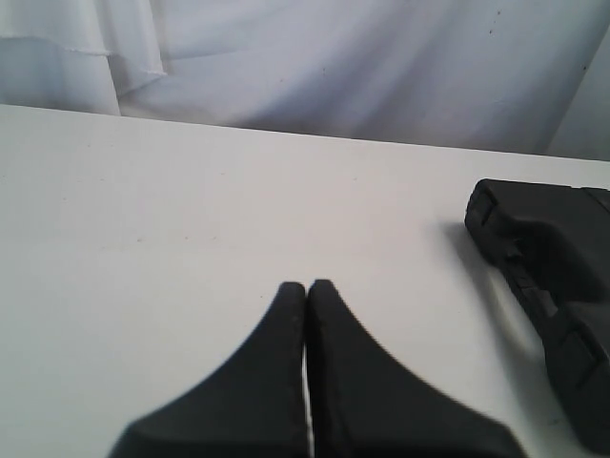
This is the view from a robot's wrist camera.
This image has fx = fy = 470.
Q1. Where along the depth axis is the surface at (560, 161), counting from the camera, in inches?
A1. The camera is 27 inches from the surface at (560, 161).

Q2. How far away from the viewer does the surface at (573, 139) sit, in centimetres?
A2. Somewhere near 88 centimetres.

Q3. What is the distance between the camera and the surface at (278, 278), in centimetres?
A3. Looks like 41 centimetres.

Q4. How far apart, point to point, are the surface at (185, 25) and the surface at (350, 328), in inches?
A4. Around 31 inches.

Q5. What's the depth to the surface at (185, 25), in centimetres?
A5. Approximately 77 centimetres.

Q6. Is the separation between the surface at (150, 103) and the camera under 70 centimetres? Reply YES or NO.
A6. NO.

